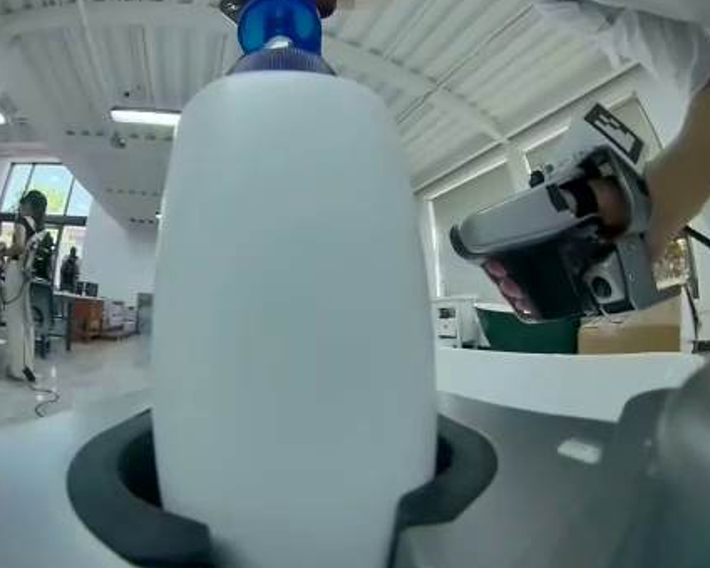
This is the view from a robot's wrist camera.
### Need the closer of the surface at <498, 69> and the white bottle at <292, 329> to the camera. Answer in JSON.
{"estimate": "white bottle at <292, 329>"}

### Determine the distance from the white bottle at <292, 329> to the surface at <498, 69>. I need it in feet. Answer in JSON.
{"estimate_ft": 11}

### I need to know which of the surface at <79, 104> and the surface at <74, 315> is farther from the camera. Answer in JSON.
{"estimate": "surface at <74, 315>"}

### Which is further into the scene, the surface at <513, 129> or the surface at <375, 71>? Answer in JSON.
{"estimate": "surface at <513, 129>"}

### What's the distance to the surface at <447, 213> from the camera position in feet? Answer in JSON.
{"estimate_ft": 15}

